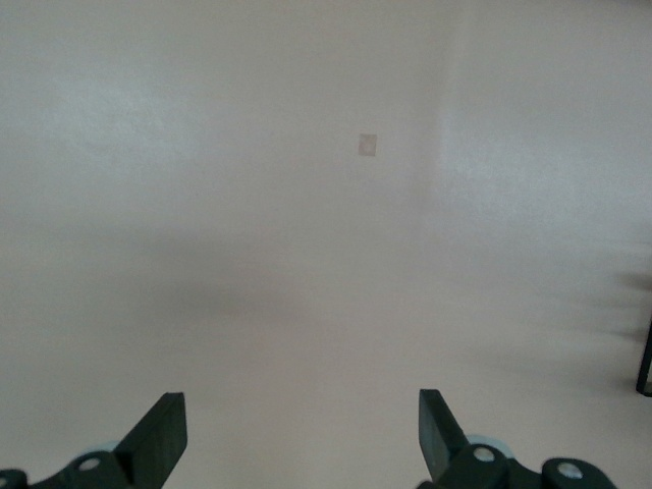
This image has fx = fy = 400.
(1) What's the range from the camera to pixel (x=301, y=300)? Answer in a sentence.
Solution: The z-distance from the camera to pixel (x=301, y=300) is 57.2 centimeters.
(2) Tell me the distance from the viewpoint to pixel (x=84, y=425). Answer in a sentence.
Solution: The scene depth at pixel (x=84, y=425) is 61.0 centimeters.
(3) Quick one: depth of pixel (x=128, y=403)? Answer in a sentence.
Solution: Pixel (x=128, y=403) appears at a camera distance of 60.3 centimeters.
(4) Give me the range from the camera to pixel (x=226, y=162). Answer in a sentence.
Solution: The camera is separated from pixel (x=226, y=162) by 55.2 centimeters.
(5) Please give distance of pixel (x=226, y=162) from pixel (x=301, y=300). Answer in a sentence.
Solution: Going straight from pixel (x=226, y=162) to pixel (x=301, y=300) covers 22.1 centimeters.
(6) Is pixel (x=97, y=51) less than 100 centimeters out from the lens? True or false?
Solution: true
